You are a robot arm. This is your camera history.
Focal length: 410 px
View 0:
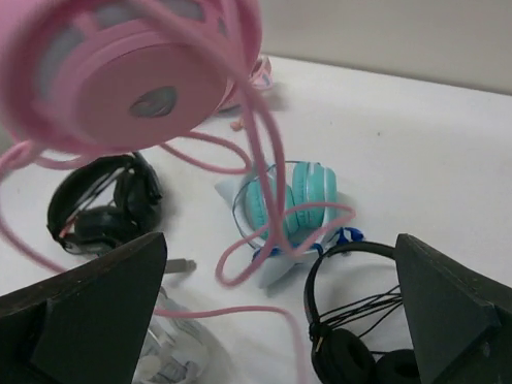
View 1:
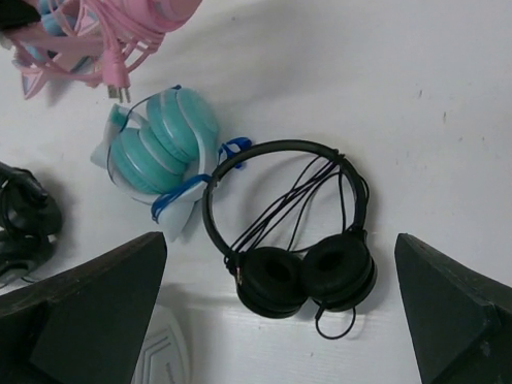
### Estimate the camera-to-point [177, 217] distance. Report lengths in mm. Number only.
459

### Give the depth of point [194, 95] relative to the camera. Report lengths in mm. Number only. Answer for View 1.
467

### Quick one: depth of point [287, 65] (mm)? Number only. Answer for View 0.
783

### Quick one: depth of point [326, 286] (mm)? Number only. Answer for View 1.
335

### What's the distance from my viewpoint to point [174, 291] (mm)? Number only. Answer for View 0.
530

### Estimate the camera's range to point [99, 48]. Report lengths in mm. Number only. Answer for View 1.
409

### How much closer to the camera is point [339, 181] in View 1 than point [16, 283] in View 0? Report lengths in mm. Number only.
181

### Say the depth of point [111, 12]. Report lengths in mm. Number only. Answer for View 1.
351

